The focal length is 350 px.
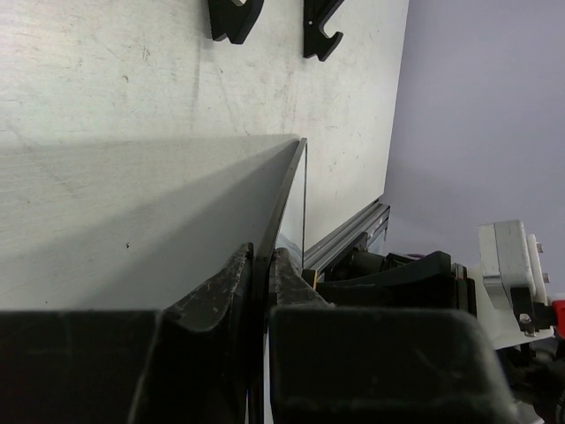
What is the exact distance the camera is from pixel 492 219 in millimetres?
738

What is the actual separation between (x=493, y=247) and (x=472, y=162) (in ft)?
2.030

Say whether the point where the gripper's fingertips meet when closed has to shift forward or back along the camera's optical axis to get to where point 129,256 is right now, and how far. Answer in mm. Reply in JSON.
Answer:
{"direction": "forward", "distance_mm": 59}

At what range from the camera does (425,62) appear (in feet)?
2.376

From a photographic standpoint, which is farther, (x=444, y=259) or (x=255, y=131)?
(x=255, y=131)

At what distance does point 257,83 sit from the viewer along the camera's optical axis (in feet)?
0.949

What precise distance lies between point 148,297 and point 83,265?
0.182ft

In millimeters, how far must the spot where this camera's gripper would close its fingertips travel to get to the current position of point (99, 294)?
109

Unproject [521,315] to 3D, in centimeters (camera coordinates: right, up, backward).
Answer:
(13.8, -5.6, -19.2)

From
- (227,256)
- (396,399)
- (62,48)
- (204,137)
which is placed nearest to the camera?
(396,399)

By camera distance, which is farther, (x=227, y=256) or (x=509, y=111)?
(x=509, y=111)

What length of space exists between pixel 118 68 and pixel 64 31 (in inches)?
1.16

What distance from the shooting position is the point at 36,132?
5.97 inches

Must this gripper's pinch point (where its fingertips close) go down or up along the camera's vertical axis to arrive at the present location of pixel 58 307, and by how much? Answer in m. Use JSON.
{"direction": "down", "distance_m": 0.031}

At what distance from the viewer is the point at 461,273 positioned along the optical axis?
0.252m

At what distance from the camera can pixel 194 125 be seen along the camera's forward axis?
235 millimetres

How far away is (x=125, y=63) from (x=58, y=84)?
3.9 centimetres

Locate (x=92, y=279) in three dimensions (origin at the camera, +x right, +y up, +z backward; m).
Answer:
(-0.101, -0.035, -0.190)

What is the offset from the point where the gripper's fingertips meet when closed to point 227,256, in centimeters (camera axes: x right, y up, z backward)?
(-3.6, -1.9, -15.0)

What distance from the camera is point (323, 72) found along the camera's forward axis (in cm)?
39.5

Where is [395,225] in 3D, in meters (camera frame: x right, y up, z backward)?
(0.293, -0.025, -0.846)

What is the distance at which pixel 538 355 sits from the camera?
0.246m

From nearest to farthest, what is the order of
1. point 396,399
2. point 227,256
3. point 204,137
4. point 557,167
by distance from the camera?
point 396,399 → point 204,137 → point 227,256 → point 557,167

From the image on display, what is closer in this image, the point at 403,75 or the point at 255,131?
the point at 255,131

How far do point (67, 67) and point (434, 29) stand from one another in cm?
75.5

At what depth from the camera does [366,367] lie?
3.0 cm

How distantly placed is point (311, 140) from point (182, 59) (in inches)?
8.30
